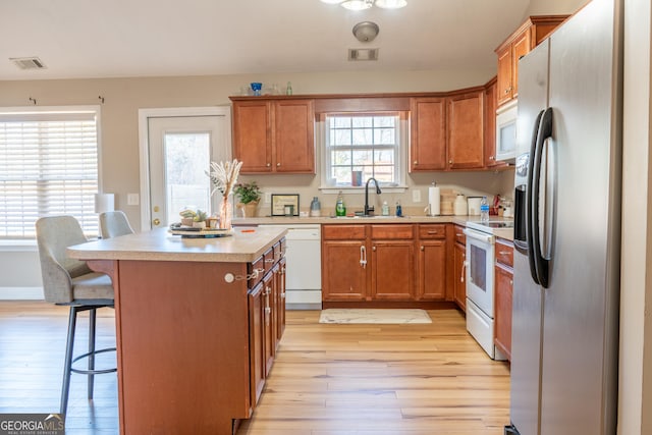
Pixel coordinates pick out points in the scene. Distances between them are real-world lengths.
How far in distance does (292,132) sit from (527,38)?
7.35ft

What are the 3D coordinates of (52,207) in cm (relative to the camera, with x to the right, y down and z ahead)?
(-304, -11, 465)

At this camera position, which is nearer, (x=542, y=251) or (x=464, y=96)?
(x=542, y=251)

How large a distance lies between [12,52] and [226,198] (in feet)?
10.8

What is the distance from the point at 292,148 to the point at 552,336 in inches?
127

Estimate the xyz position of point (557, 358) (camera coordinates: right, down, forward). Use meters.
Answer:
(0.76, 0.46, 1.38)

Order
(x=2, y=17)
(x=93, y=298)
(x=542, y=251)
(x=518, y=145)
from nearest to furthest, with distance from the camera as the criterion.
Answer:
(x=542, y=251) < (x=518, y=145) < (x=93, y=298) < (x=2, y=17)

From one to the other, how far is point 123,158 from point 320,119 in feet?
7.22

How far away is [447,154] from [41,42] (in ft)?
13.4

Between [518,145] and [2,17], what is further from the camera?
[2,17]

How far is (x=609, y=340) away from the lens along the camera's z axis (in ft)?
3.64

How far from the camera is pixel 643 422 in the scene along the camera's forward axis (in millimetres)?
1016

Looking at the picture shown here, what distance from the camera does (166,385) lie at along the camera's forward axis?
1.87 metres

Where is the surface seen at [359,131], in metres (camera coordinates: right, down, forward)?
(0.36, -0.94, 4.61)

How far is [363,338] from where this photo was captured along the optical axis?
10.8ft

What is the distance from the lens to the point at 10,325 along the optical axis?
12.0ft

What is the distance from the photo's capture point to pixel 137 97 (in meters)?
4.56

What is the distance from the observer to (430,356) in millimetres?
2922

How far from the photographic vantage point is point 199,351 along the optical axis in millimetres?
1860

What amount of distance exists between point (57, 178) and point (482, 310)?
453cm

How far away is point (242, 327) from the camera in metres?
1.85

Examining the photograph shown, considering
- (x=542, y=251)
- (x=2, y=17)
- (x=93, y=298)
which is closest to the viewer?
(x=542, y=251)

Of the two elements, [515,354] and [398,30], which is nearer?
[515,354]
